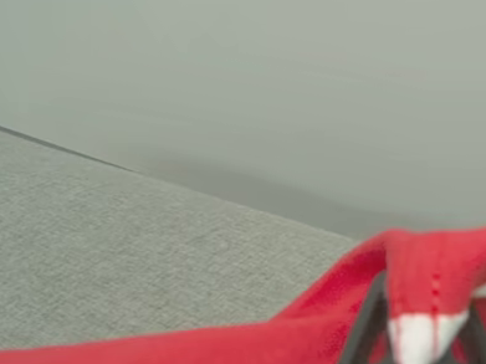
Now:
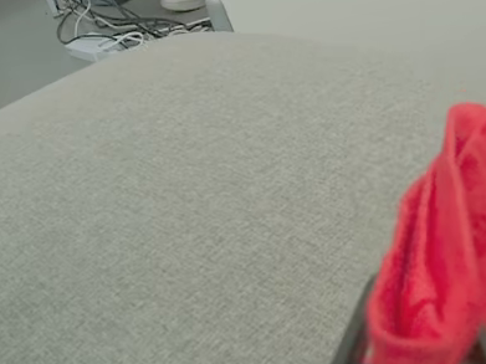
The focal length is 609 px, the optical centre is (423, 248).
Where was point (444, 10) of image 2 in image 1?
[176, 64]
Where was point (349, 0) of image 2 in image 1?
[76, 42]
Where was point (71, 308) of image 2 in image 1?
out of view
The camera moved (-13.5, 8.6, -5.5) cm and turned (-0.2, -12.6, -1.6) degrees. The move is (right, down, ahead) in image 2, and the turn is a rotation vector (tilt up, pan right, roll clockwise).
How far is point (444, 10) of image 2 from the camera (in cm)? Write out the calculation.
Same point in image 1: (176, 64)
Lens distortion: small
Corrected for the turn = (176, 64) rotated by (0.2, 12.6, 1.6) degrees = (326, 68)
Shift in x = 326 - 444 = -118 px
Pixels from centre = 326 - 423 = -97 px
Depth = (focal length × move right - pixels from centre × move ahead) / shift = (609 × (-13.5) - (-97) × (-5.5)) / (-118) = (-8221.5 - 533.5) / (-118) = -8755 / (-118) = 74.2 cm
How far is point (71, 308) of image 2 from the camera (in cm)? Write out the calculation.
Same point in image 1: out of view, so can't triangulate
Estimated depth ≈ 24.9 cm
